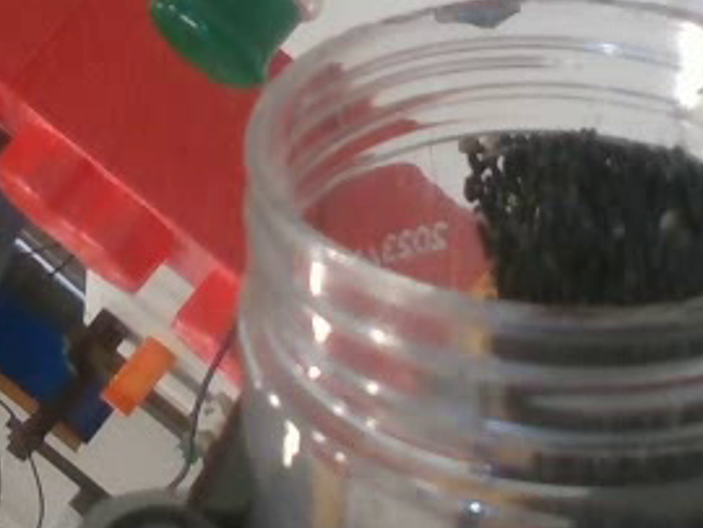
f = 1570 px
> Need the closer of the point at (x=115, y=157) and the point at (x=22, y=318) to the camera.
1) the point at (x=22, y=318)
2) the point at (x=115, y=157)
2
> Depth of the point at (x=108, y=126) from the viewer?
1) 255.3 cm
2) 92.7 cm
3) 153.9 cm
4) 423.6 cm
2
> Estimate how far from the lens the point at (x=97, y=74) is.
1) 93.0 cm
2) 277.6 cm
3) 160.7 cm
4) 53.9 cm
1
